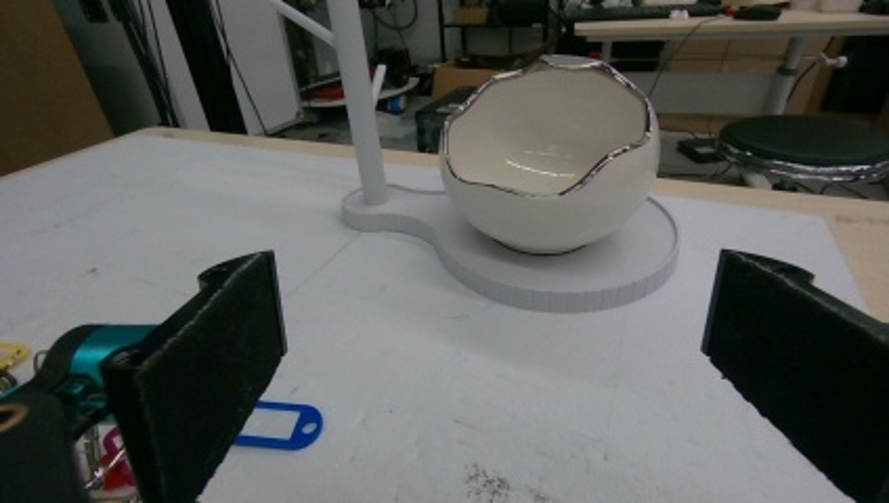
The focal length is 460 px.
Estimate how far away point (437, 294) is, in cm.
28.8
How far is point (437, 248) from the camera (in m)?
0.323
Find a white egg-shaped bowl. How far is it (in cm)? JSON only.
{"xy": [550, 151], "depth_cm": 32.9}
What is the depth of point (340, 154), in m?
0.521
